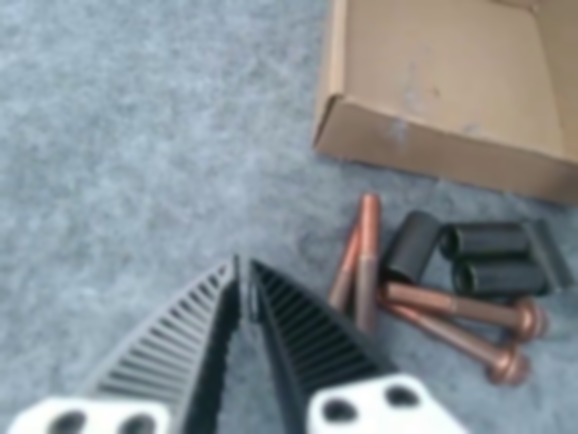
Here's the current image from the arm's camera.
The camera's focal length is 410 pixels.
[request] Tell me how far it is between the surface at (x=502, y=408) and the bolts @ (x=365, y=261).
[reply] 7.4 centimeters
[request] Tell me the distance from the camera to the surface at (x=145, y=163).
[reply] 17.1 centimeters
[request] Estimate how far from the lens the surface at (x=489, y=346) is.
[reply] 15.4 centimeters
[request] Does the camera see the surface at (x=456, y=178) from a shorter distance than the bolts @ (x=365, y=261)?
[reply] no
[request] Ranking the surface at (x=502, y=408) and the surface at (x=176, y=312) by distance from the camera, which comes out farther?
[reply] the surface at (x=502, y=408)
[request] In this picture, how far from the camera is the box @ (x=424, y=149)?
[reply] 16.9 centimeters
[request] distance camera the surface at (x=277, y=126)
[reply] 18.5 centimeters
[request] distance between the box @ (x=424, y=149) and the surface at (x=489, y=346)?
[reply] 8.1 centimeters
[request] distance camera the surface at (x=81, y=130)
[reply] 17.3 centimeters
